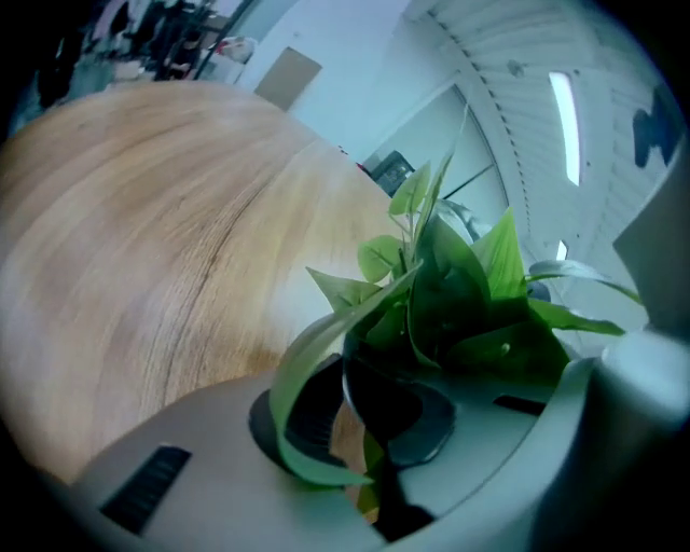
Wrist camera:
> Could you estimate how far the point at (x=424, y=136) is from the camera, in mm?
around 2092 mm
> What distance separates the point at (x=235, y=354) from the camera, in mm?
around 97 mm
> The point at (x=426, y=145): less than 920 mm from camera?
no
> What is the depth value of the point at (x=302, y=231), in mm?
around 210 mm
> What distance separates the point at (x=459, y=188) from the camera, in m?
around 2.742 m
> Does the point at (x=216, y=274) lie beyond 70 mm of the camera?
yes
